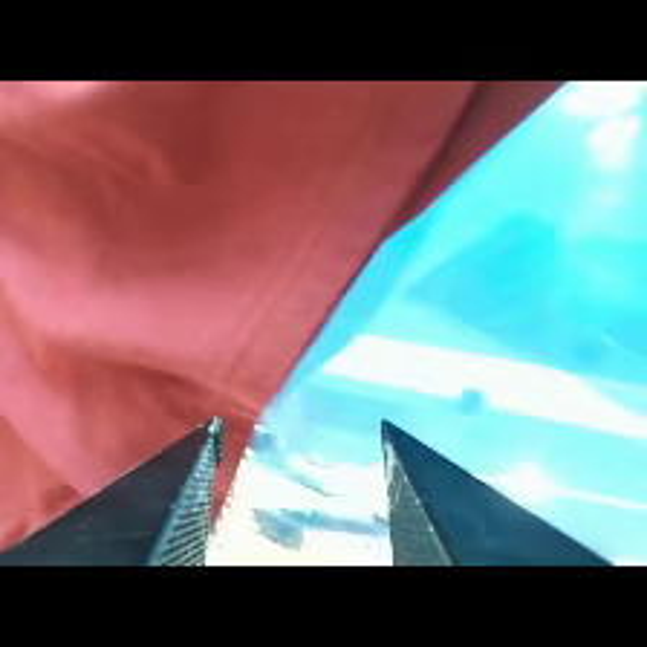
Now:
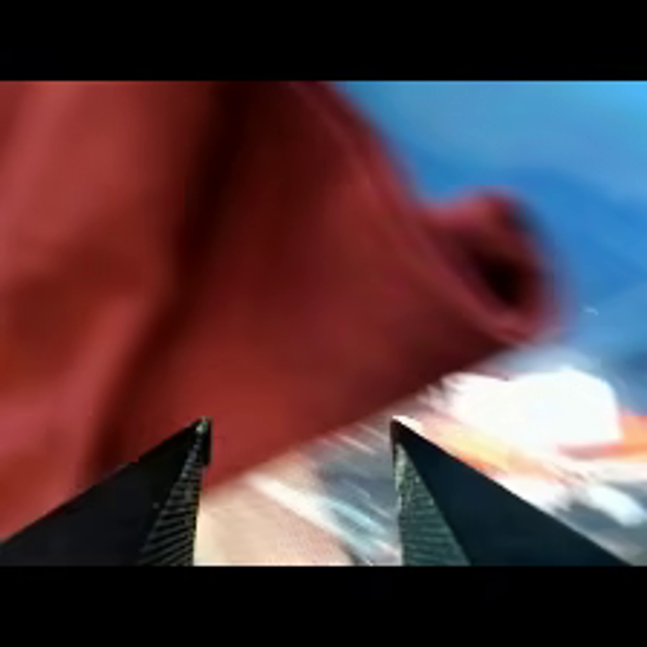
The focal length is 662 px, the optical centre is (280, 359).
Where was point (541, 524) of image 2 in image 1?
on the gripper
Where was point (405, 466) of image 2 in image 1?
on the gripper
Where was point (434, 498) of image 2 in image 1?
on the gripper
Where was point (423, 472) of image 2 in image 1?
on the gripper
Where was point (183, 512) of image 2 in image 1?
on the gripper
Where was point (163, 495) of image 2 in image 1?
on the gripper
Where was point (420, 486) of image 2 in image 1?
on the gripper
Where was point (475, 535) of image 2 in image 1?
on the gripper
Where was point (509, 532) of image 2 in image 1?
on the gripper
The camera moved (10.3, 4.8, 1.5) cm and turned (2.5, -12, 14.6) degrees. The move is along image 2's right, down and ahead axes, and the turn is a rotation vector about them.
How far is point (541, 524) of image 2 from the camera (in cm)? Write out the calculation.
In image 1: it moves with the camera, so can't triangulate
Estimated depth ≈ 11.0 cm
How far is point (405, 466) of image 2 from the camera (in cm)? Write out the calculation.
In image 1: it moves with the camera, so can't triangulate
Estimated depth ≈ 14.5 cm
